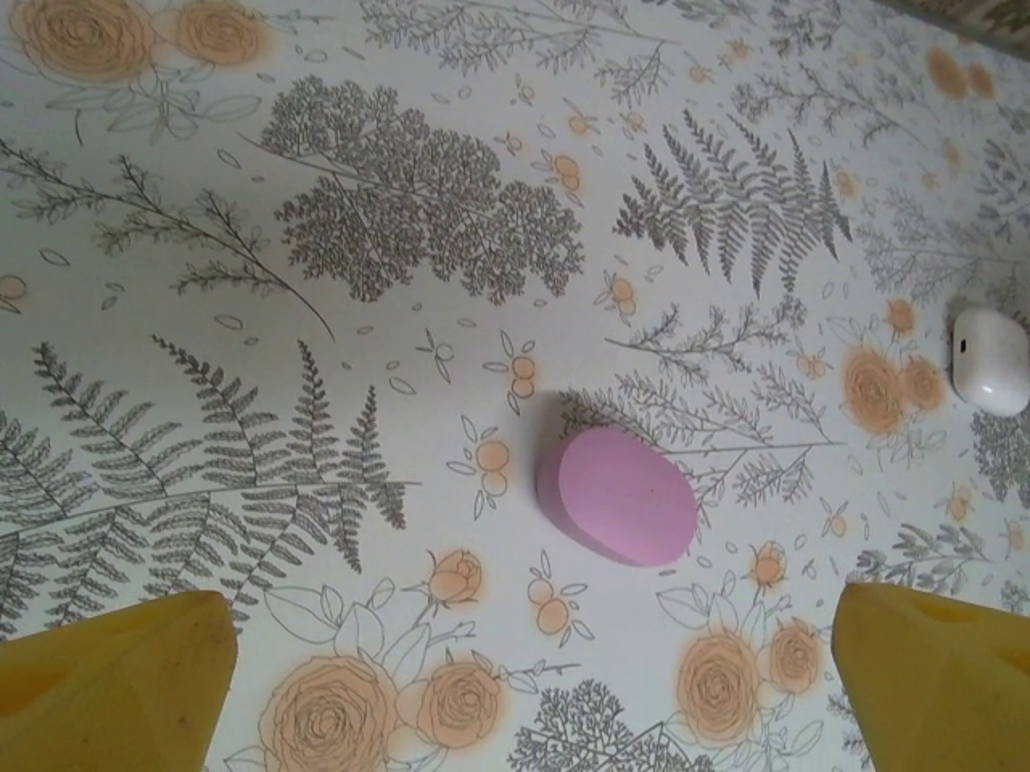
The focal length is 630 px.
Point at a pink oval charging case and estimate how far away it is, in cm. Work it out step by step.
Pixel: (620, 494)
Edges: (546, 456), (693, 537)
Span in pixels = sqrt((693 - 546)^2 + (537 - 456)^2) = 168 px
True span: about 6.1 cm
Depth = focal length * true span / span in pixels = 630 * 6.1 / 168 = 22.9 cm
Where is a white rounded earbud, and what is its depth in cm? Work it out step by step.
Pixel: (990, 362)
Edges: (989, 307), (989, 412)
Span in pixels = 412 - 307 = 105 px
True span: about 6.0 cm
Depth = focal length * true span / span in pixels = 630 * 6.0 / 105 = 36.0 cm
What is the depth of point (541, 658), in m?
0.219
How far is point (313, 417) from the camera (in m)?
0.208
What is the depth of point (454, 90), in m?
0.261
